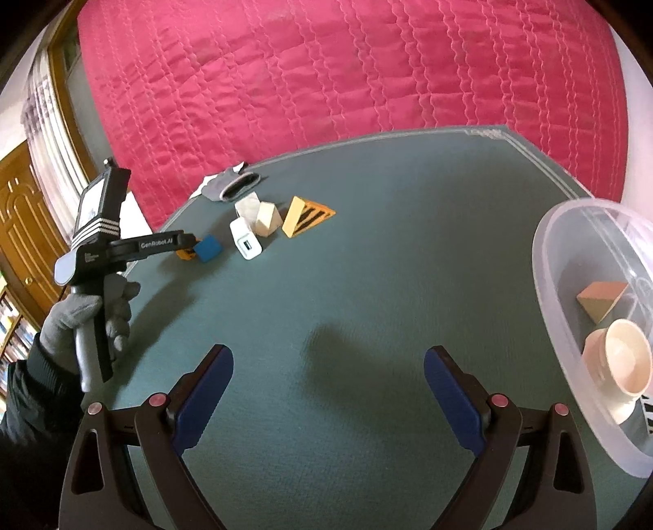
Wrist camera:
(1) What's the distance to pixel (x=272, y=403) from the camera position (cm)? Tell me briefly.
Solution: Estimated at 13.7 centimetres.
(2) Identify the one closer to the camera: pixel (x=385, y=92) or pixel (x=309, y=357). Tell me briefly.
Solution: Pixel (x=309, y=357) is closer to the camera.
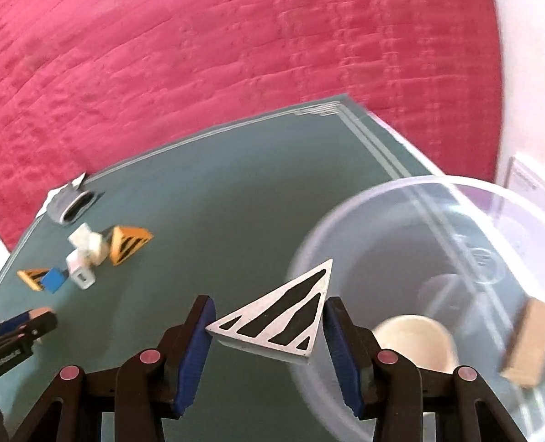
(3) What's the distance to pixel (x=145, y=316) from the camera position (cm)? Tell me briefly.
Solution: Estimated at 22.5 centimetres.
(4) Identify the one closer to the camera: pixel (x=451, y=324) or pixel (x=428, y=237). Tell me briefly.
Solution: Pixel (x=451, y=324) is closer to the camera.
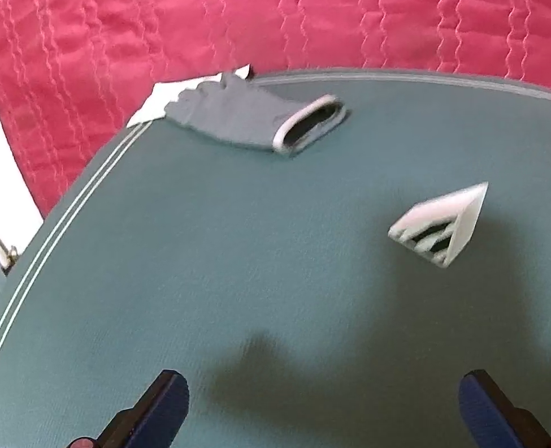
(5) What's the distance to pixel (x=119, y=334) from the camera position (cm)? Tell me briefly.
Solution: Estimated at 17.6 centimetres.
(6) Identify the one closer to the camera: pixel (x=239, y=68) or pixel (x=342, y=3). Tell me briefly.
Solution: Pixel (x=342, y=3) is closer to the camera.
